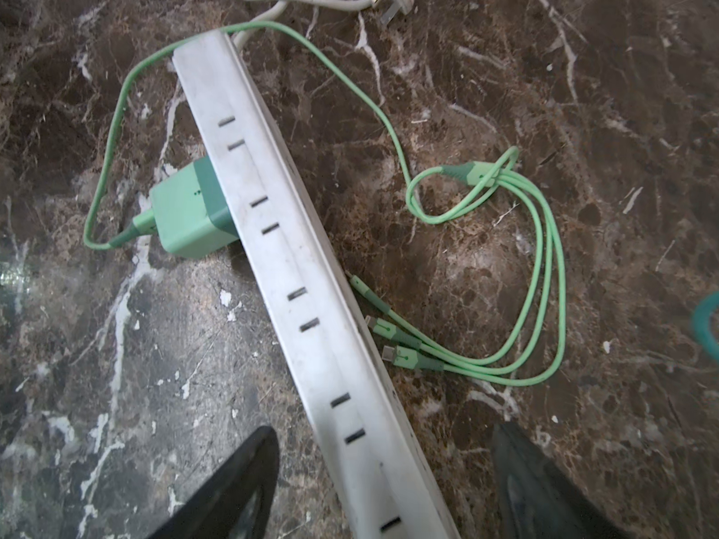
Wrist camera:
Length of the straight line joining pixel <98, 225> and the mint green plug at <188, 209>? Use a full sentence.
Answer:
The Euclidean distance from pixel <98, 225> to the mint green plug at <188, 209> measures 10.9 cm.
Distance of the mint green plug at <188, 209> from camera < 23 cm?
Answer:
Yes
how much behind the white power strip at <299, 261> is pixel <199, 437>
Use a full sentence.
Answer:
The extra depth of pixel <199, 437> over the white power strip at <299, 261> is 6.5 cm.
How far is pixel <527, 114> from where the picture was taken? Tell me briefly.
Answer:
Pixel <527, 114> lies at roughly 22.5 cm from the camera.
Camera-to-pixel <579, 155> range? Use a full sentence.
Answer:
As far as I can tell, pixel <579, 155> is 21.4 cm from the camera.
